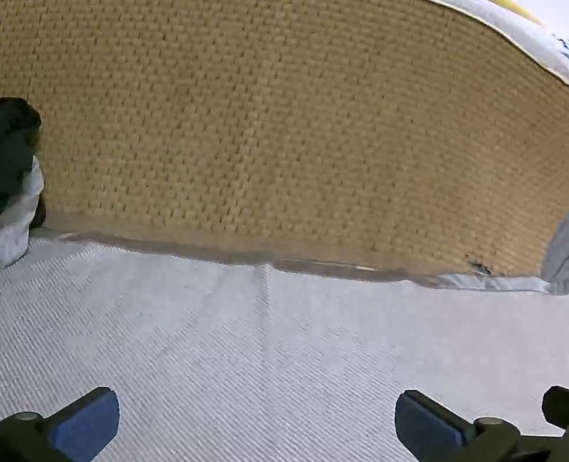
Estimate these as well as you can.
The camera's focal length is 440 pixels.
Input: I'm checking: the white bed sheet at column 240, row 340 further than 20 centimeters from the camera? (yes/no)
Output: Yes.
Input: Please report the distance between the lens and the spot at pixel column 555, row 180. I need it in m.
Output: Around 0.592 meters.
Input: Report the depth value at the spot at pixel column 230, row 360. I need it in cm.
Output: 38.1 centimeters, roughly.
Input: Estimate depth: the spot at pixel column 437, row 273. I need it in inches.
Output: Roughly 23.0 inches from the viewpoint.
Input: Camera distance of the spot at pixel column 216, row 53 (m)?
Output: I'd say 0.498 meters.
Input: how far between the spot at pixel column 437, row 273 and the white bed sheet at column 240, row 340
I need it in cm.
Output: About 31.7 centimeters apart.
